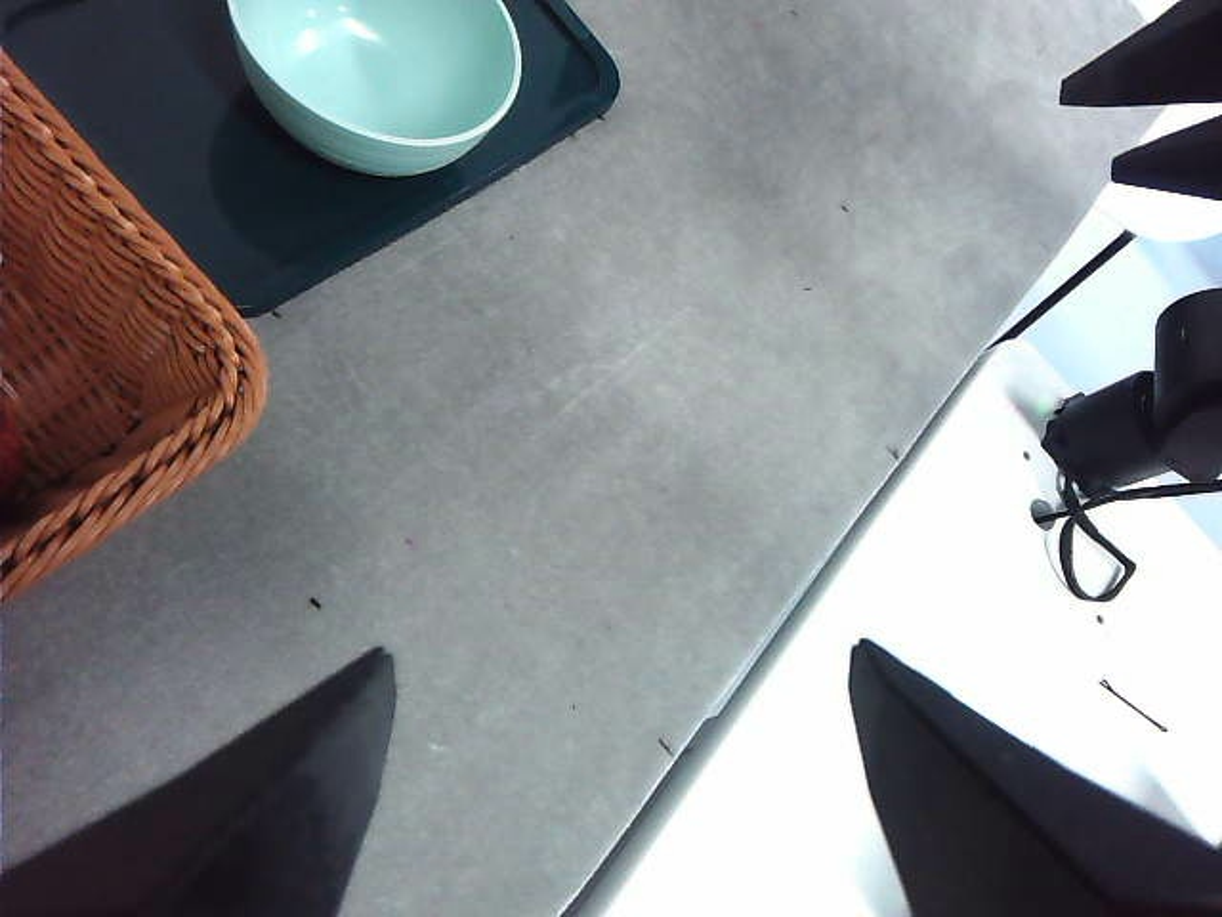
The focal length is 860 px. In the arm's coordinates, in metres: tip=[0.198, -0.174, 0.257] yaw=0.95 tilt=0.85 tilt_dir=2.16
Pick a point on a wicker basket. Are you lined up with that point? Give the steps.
Wicker basket: pixel (117, 381)
Where the gripper would land if it went straight down: (392, 786)
Offset right in the image: about -0.116 m
Offset up in the image: about 0.136 m
Image right, in the arm's axes = (cos(yaw), sin(yaw)) = (cos(0.95), sin(0.95)) = (0.582, 0.813)
Image up, in the arm's axes = (-sin(yaw), cos(yaw)) = (-0.813, 0.582)
Move = offset right * image right + offset up * image up = -0.116 * (0.582, 0.813) + 0.136 * (-0.813, 0.582) = (-0.178, -0.015) m
New position = tip + move = (0.198, -0.174) + (-0.178, -0.015) = (0.020, -0.189) m
Distance to move = sqrt((-0.178)^2 + (-0.015)^2) = 0.179 m
Lined up (within 0.02 m)? 0.179 >= 0.02, so no
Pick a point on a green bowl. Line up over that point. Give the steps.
Green bowl: pixel (377, 79)
Where the gripper would land if it went straight down: (392, 786)
Offset right in the image: about -0.042 m
Offset up in the image: about 0.319 m
Image right, in the arm's axes = (cos(yaw), sin(yaw)) = (cos(0.95), sin(0.95)) = (0.582, 0.813)
Image up, in the arm's axes = (-sin(yaw), cos(yaw)) = (-0.813, 0.582)
Move = offset right * image right + offset up * image up = -0.042 * (0.582, 0.813) + 0.319 * (-0.813, 0.582) = (-0.284, 0.152) m
New position = tip + move = (0.198, -0.174) + (-0.284, 0.152) = (-0.086, -0.022) m
Distance to move = sqrt((-0.284)^2 + 0.152^2) = 0.322 m
Lined up before moving (within 0.02 m)? 0.322 >= 0.02, so no
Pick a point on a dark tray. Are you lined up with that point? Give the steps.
Dark tray: pixel (552, 86)
Where the gripper would land if it went straight down: (392, 786)
Offset right in the image: about 0.046 m
Offset up in the image: about 0.351 m
Image right, in the arm's axes = (cos(yaw), sin(yaw)) = (cos(0.95), sin(0.95)) = (0.582, 0.813)
Image up, in the arm's axes = (-sin(yaw), cos(yaw)) = (-0.813, 0.582)
Move = offset right * image right + offset up * image up = 0.046 * (0.582, 0.813) + 0.351 * (-0.813, 0.582) = (-0.259, 0.242) m
New position = tip + move = (0.198, -0.174) + (-0.259, 0.242) = (-0.061, 0.068) m
Distance to move = sqrt((-0.259)^2 + 0.242^2) = 0.354 m
Lined up (within 0.02 m)? 0.354 >= 0.02, so no
